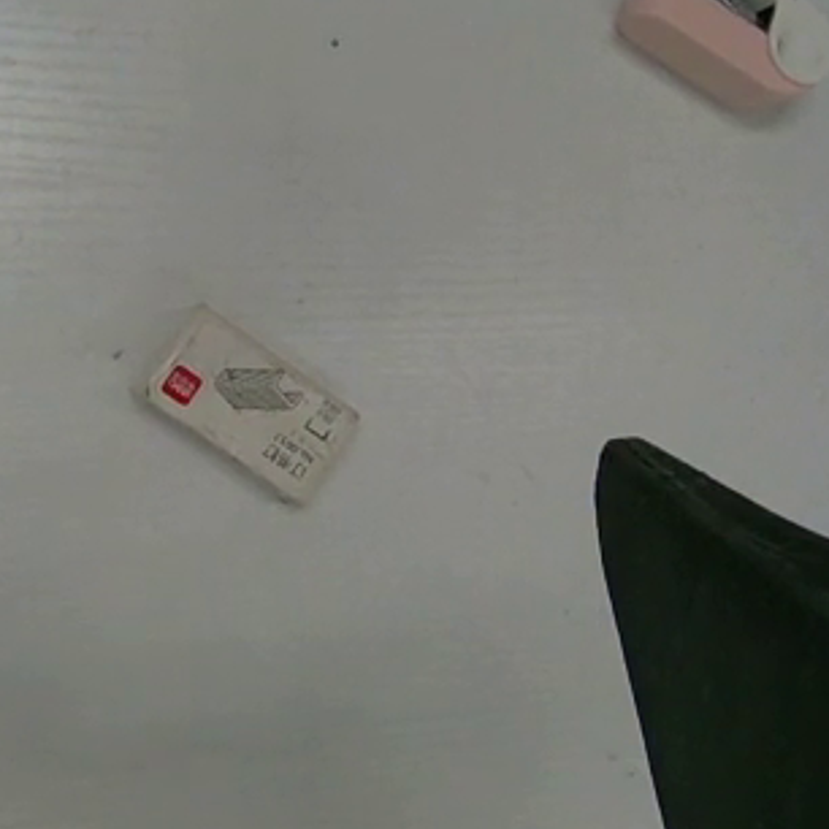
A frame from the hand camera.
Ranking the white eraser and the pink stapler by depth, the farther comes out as the pink stapler.
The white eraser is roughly 1 inch across.
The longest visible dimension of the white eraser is 2 inches.
